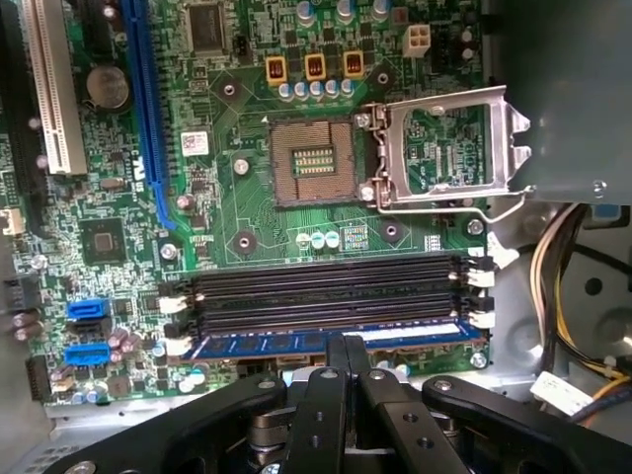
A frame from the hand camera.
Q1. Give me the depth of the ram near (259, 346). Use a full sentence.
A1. The picture puts the ram near (259, 346) at a depth of 18.5 centimetres.

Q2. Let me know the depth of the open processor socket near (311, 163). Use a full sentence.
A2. The camera depth at the open processor socket near (311, 163) is 19.4 centimetres.

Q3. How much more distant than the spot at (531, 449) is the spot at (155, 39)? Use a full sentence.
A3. With the spot at (531, 449) set to zero depth, the spot at (155, 39) sits at 9.9 centimetres.

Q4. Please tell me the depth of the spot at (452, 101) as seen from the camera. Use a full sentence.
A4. In this image, the depth of the spot at (452, 101) is roughly 17.8 centimetres.

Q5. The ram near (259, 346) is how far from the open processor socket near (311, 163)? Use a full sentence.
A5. In the real scene, the open processor socket near (311, 163) and the ram near (259, 346) are separated by 9.2 centimetres, point to point.

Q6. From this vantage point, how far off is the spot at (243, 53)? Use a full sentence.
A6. In camera coordinates, the spot at (243, 53) has a depth of 18.0 centimetres.

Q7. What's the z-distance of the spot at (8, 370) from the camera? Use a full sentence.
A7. The camera sees the spot at (8, 370) at a depth of 19.3 centimetres.

